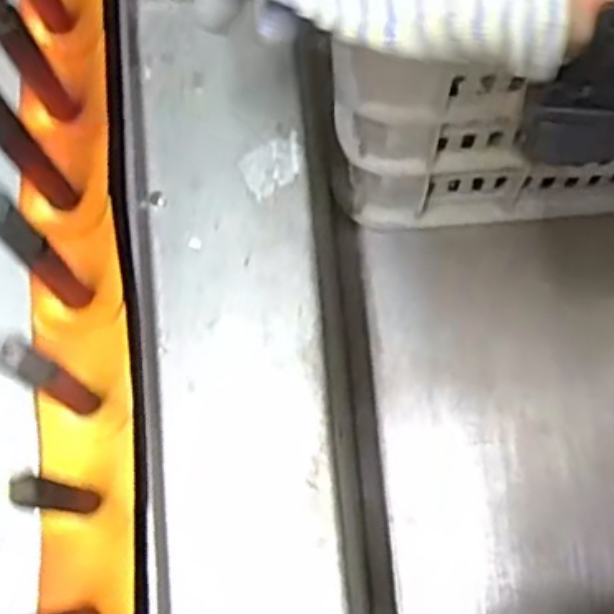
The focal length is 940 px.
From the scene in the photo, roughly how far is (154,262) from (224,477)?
12.3 cm

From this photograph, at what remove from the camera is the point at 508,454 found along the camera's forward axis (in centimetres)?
65.0

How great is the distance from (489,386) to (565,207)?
0.464 feet

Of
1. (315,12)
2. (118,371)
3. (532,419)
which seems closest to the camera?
(315,12)

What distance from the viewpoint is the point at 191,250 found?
51.2 centimetres

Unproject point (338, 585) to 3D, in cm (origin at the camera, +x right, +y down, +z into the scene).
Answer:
(1.6, 13.9, 46.3)

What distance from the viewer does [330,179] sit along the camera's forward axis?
675 millimetres

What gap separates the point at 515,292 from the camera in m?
0.68

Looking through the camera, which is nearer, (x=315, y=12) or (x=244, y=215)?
(x=315, y=12)

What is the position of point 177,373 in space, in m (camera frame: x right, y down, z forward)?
(-0.068, 0.035, 0.500)

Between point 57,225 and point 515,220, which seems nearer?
point 57,225

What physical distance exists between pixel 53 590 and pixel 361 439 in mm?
270

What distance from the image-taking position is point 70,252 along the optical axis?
496 millimetres

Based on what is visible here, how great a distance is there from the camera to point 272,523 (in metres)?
0.47

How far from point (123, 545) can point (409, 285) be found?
0.30 m

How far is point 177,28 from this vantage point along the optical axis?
0.54 meters

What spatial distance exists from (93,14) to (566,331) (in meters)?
0.38

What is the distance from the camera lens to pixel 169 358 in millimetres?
503

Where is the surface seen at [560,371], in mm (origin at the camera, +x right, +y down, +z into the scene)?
(181, 46, 658)

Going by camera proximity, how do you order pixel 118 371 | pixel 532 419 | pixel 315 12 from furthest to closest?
pixel 532 419 > pixel 118 371 > pixel 315 12

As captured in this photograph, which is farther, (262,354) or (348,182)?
(348,182)

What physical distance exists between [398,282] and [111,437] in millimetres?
282

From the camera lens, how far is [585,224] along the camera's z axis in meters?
0.69
